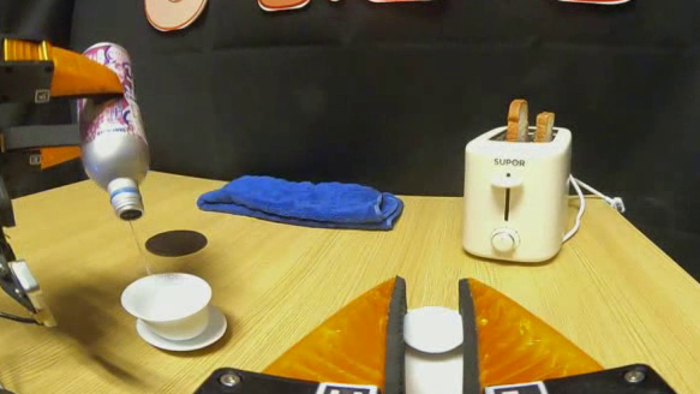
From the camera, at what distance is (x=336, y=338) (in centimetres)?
12.3

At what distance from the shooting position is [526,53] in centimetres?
50.6

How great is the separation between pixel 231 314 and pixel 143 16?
875 millimetres

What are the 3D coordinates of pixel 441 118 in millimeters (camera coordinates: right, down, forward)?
(154, -150, 623)

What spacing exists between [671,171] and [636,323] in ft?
1.265

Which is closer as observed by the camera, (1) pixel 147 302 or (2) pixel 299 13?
(1) pixel 147 302

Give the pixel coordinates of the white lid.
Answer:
(434, 332)

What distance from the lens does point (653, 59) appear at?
413mm

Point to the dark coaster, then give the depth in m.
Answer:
(178, 244), 0.546 m

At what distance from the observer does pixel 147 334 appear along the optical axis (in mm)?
290

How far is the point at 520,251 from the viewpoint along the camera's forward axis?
1.386ft

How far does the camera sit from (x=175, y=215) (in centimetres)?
66.2

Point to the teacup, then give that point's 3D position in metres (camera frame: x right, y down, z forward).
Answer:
(167, 304), at (-0.158, 0.111, 0.293)

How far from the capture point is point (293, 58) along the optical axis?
676 mm

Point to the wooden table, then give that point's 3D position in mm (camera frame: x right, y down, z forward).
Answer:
(676, 357), at (246, 177, 206)

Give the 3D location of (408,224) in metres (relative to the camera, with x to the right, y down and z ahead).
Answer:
(0.092, 0.050, 0.608)

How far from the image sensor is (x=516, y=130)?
0.456m

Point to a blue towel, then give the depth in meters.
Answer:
(300,203), 0.644 meters

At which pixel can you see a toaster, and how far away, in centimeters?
[514,192], 39.8 centimeters

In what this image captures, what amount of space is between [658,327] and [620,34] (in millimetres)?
475

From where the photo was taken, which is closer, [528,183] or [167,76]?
[528,183]

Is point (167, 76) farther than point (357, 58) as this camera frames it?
Yes

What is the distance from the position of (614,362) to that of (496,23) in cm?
54.0
